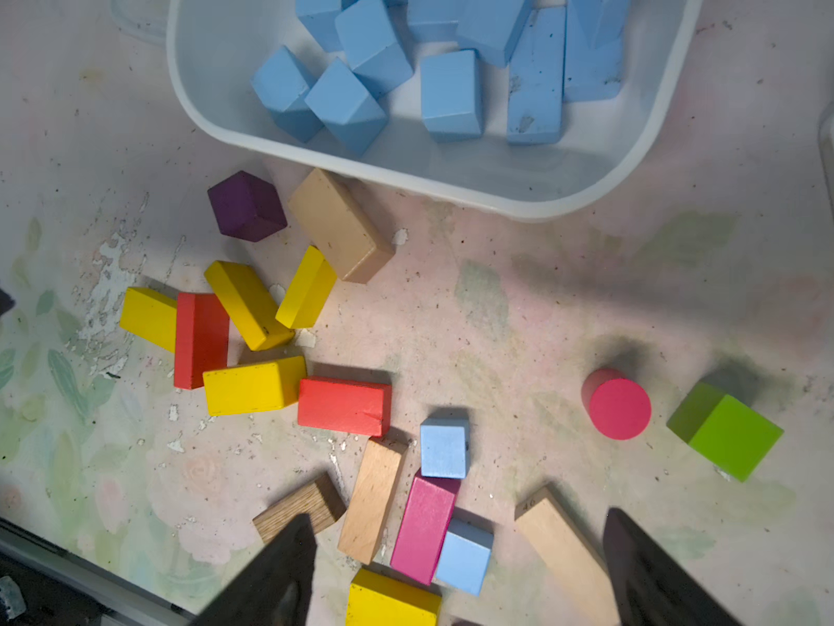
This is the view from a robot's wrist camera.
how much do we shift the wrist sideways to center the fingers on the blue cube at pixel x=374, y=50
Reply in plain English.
The sideways correction needed to align the end effector with the blue cube at pixel x=374, y=50 is 44 millimeters to the left.
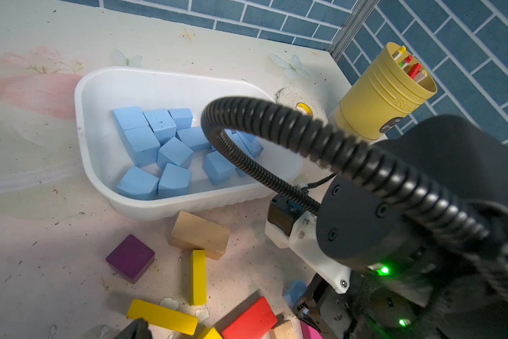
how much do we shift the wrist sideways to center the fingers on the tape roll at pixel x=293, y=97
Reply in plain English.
The sideways correction needed to align the end effector with the tape roll at pixel x=293, y=97 is 90 millimeters to the right.
